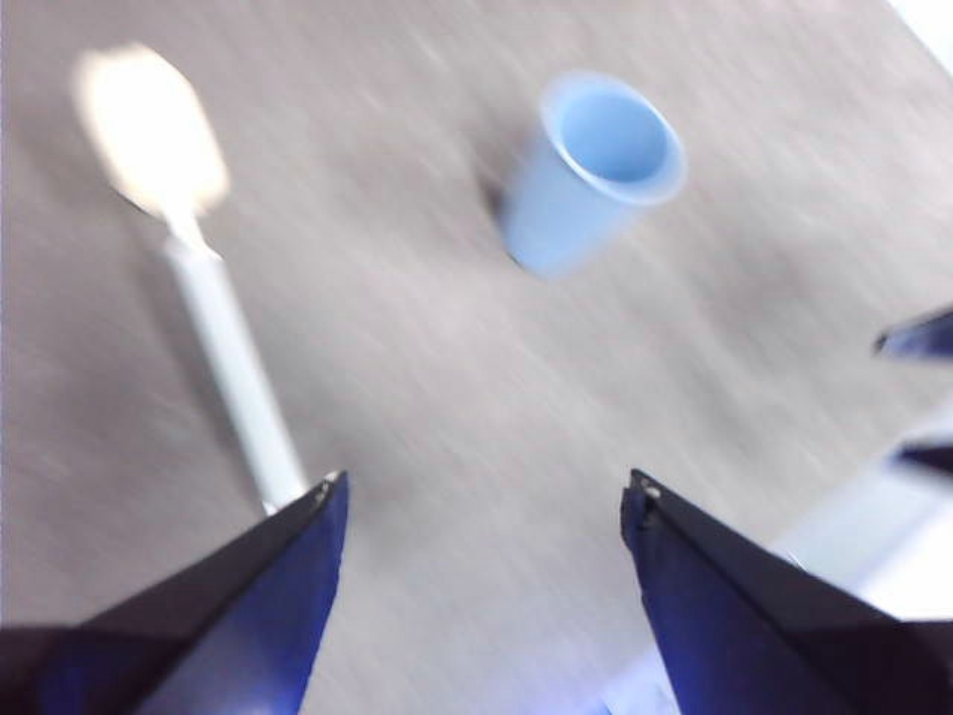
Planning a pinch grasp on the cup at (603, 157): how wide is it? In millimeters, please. 74 mm.
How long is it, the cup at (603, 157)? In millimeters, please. 119 mm.
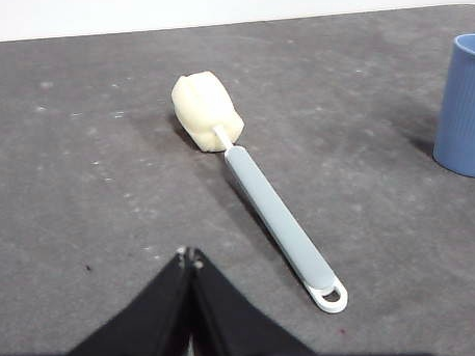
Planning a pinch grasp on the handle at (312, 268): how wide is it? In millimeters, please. 19 mm.
